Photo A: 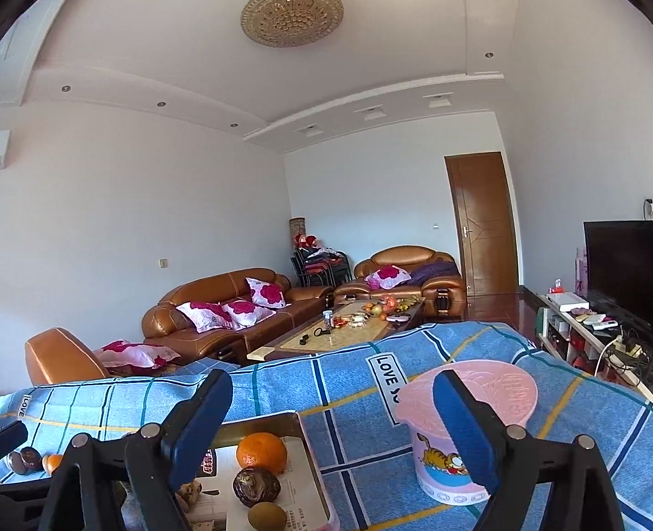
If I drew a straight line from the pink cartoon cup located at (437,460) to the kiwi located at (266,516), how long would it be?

Roughly 4.9 inches

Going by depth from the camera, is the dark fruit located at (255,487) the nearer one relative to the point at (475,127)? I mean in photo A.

Yes

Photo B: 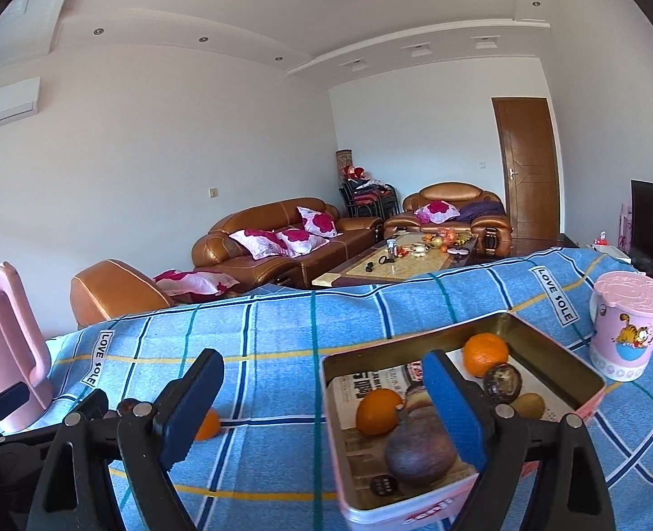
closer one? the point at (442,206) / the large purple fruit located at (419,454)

The large purple fruit located at (419,454)

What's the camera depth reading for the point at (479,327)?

Roughly 9.6 inches

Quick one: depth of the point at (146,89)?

Roughly 69.1 inches

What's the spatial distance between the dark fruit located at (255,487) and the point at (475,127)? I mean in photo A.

Roughly 182.7 inches

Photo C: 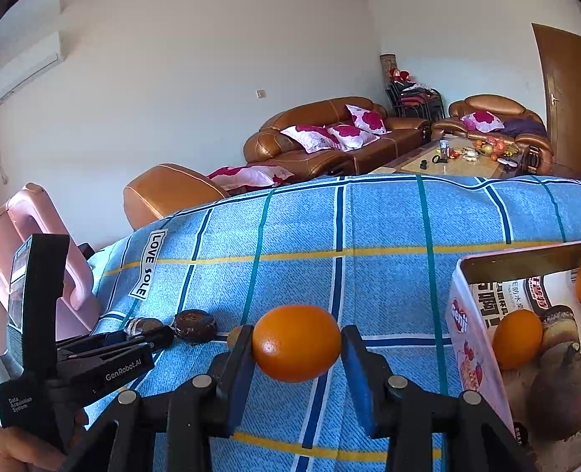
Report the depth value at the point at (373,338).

Roughly 6.4 inches

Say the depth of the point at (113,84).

Roughly 57.8 inches

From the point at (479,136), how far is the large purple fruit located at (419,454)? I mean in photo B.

Roughly 168.4 inches

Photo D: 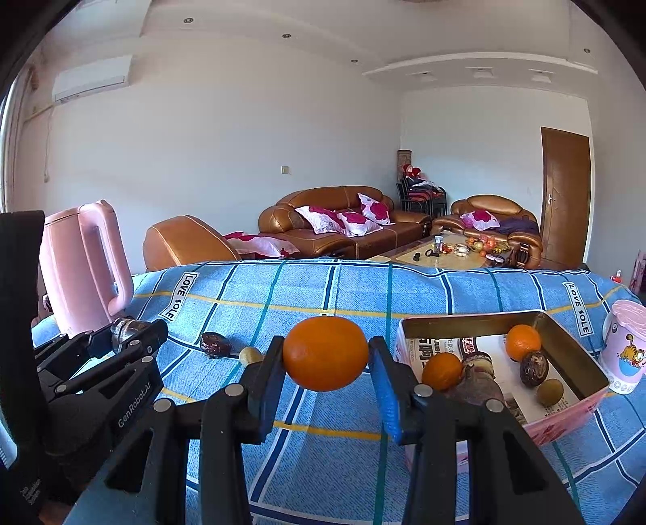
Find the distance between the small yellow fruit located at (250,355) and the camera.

Roughly 9.3 inches

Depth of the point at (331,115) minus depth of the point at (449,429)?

Roughly 107.2 inches

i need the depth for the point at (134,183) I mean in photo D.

Roughly 60.1 inches

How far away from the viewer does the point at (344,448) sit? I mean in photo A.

Roughly 9.1 inches

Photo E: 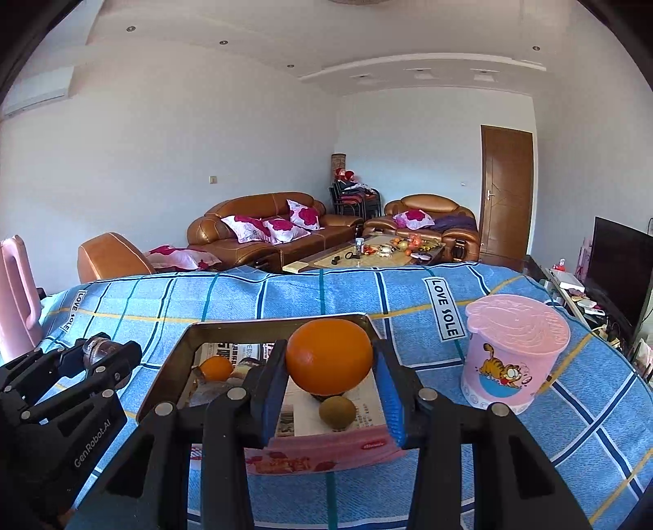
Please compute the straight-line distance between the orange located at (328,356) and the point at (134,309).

Roughly 14.1 inches

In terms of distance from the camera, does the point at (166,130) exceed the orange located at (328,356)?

Yes

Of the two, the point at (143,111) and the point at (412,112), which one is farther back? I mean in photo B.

The point at (412,112)

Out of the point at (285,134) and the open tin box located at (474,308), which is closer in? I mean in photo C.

The open tin box located at (474,308)

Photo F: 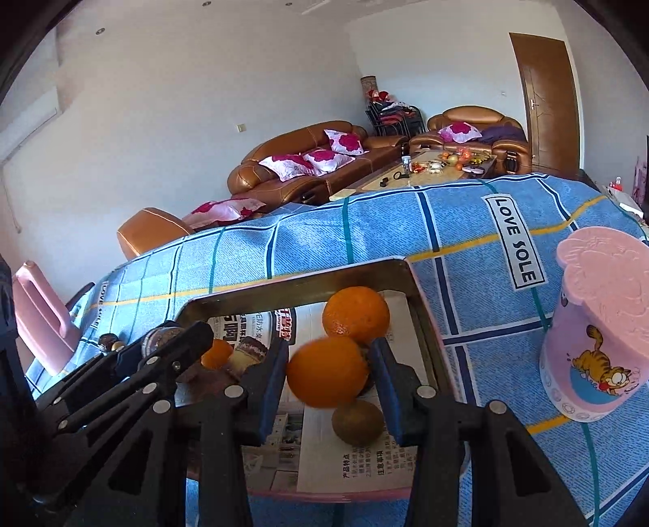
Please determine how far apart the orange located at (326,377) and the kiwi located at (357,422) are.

Roughly 1.5 inches

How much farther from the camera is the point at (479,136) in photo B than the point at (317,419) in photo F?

122.0 inches

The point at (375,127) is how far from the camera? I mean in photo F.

Roughly 129.1 inches

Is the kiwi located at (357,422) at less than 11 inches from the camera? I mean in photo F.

Yes

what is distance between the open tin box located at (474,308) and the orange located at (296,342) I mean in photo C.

Roughly 3.7 inches

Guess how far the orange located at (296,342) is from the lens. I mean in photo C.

Roughly 3.8 inches

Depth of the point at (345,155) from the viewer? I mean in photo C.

Roughly 76.5 inches

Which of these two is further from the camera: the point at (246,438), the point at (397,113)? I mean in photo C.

The point at (397,113)

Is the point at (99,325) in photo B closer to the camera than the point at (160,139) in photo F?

Yes

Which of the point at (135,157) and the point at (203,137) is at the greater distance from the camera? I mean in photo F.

The point at (203,137)

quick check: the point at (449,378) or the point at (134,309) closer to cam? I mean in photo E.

The point at (449,378)

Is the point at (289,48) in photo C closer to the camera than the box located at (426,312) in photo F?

No

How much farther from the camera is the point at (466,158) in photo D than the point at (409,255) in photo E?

59.2 inches

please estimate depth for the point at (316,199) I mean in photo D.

Roughly 104.2 inches

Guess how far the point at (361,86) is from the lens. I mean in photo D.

Roughly 117.4 inches

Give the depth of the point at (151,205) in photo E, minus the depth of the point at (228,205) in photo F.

20.5 inches

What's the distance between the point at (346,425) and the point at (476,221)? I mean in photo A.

Roughly 161.1 inches

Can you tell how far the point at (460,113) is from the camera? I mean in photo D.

Roughly 118.3 inches

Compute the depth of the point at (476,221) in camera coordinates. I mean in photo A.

Roughly 142.8 inches

